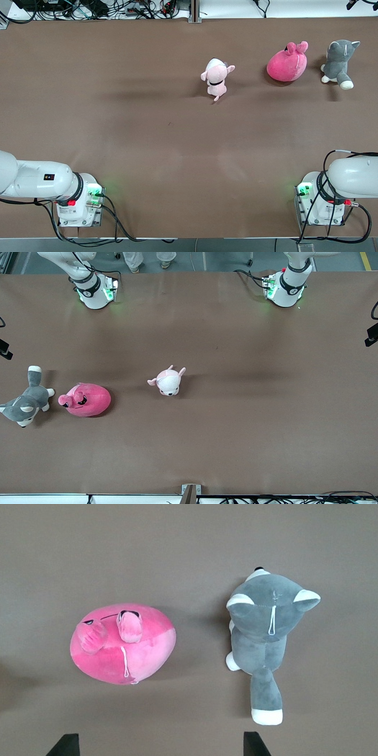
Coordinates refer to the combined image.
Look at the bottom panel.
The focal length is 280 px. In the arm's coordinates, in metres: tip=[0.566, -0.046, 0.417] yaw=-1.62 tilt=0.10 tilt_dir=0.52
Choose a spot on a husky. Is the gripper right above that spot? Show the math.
Husky: pixel (265, 635)
Where the gripper would land: (184, 658)
Gap right in the picture ≈ 0.134 m
Gap up in the picture ≈ 0.051 m
Picture right, in the arm's axes = (cos(yaw), sin(yaw)) = (cos(-1.62), sin(-1.62)) = (-0.049, -0.999)
Picture up, in the arm's axes = (-sin(yaw), cos(yaw)) = (0.999, -0.049)
Move = gap right × picture right + gap up × picture up = 0.134 × (-0.049, -0.999) + 0.051 × (0.999, -0.049) = (0.044, -0.136) m
New position = tip + move = (0.566, -0.046) + (0.044, -0.136) = (0.610, -0.182) m
Length of the move = √(0.044² + (-0.136)²) = 0.143 m
Lined up (within 0.02 m)? 0.143 ≥ 0.02, so no
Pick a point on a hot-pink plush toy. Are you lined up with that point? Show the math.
Hot-pink plush toy: pixel (125, 644)
Where the gripper would land: (184, 658)
Gap right in the picture ≈ -0.087 m
Gap up in the picture ≈ 0.041 m
Picture right, in the arm's axes = (cos(yaw), sin(yaw)) = (cos(-1.62), sin(-1.62)) = (-0.049, -0.999)
Picture up, in the arm's axes = (-sin(yaw), cos(yaw)) = (0.999, -0.049)
Move = gap right × picture right + gap up × picture up = -0.087 × (-0.049, -0.999) + 0.041 × (0.999, -0.049) = (0.045, 0.085) m
New position = tip + move = (0.566, -0.046) + (0.045, 0.085) = (0.611, 0.039) m
Length of the move = √(0.045² + 0.085²) = 0.096 m
Lined up (within 0.02 m)? 0.096 ≥ 0.02, so no
